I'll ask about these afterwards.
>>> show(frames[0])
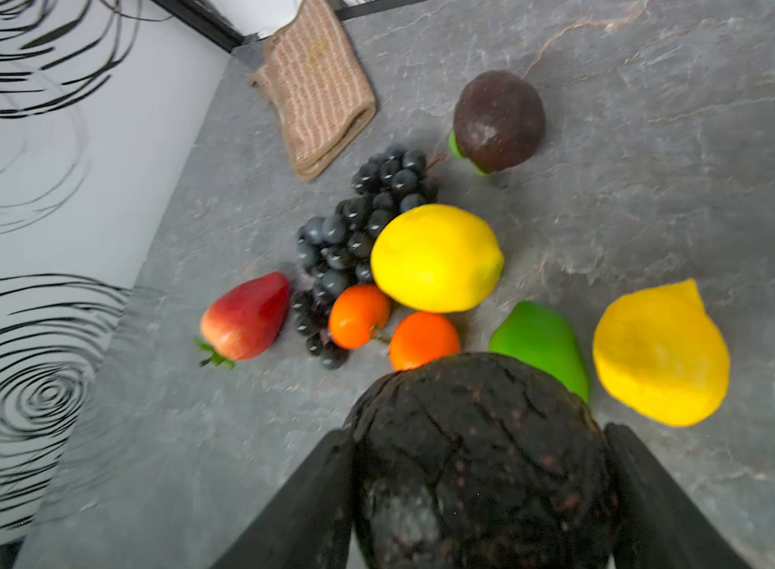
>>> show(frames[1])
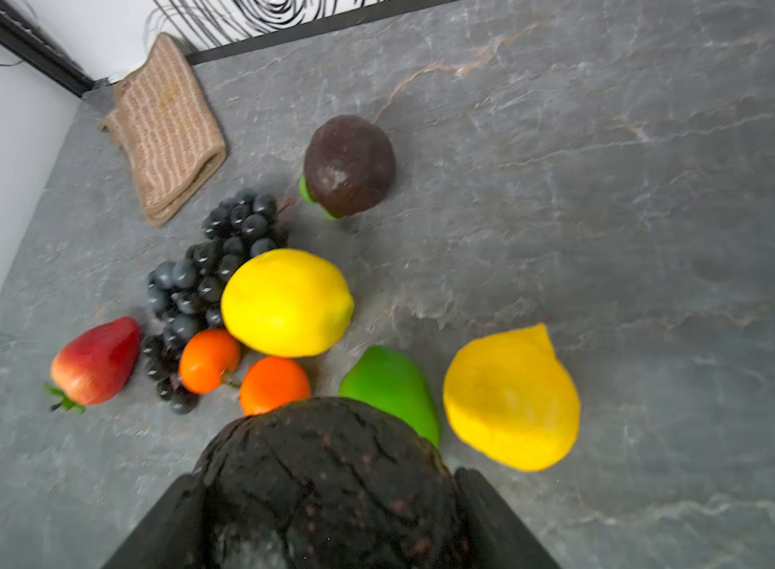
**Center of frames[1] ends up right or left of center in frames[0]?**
right

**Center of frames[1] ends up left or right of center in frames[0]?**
right

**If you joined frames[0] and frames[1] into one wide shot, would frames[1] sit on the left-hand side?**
no

